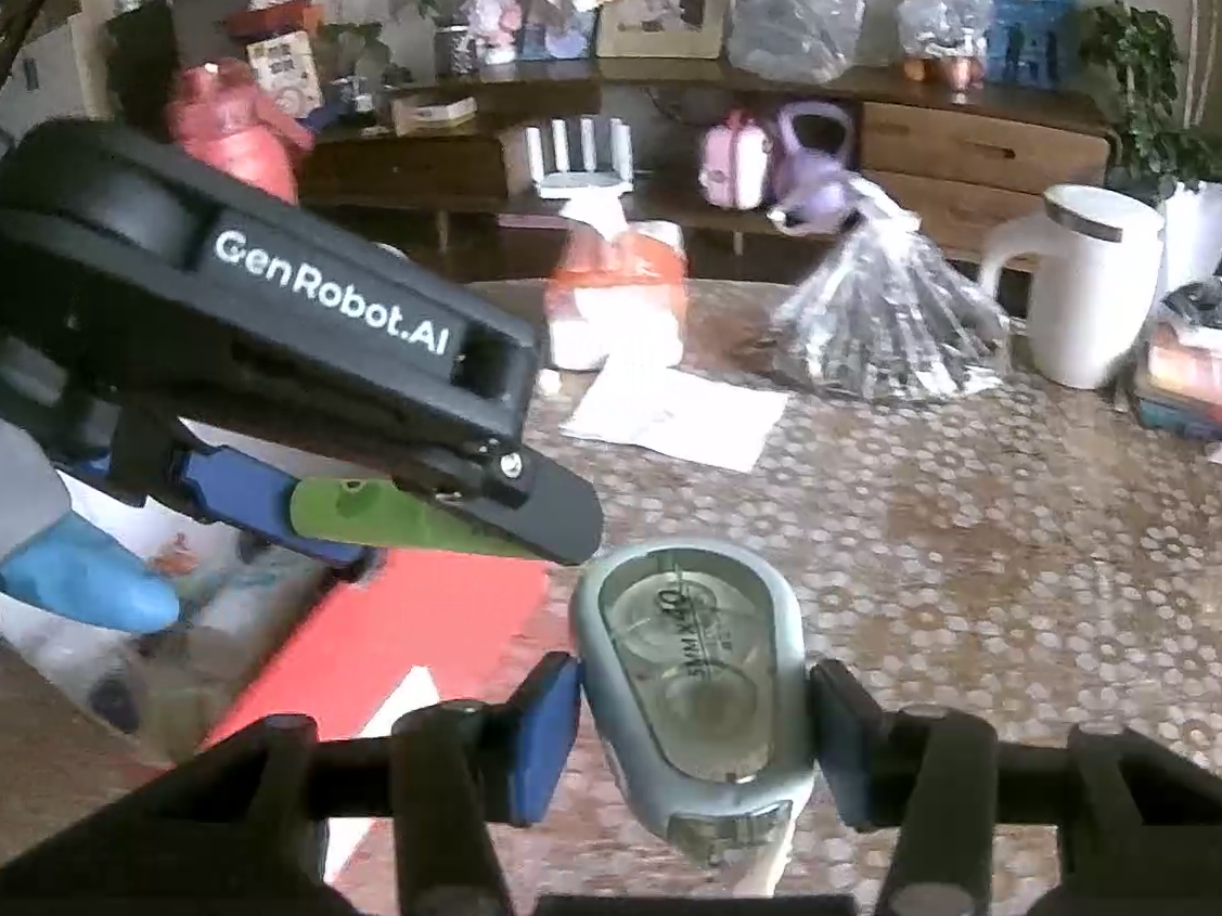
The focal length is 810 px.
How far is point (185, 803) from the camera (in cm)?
6.7
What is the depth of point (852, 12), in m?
1.409
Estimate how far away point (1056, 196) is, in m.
0.505
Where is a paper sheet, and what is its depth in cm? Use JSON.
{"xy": [669, 413], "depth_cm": 53.3}
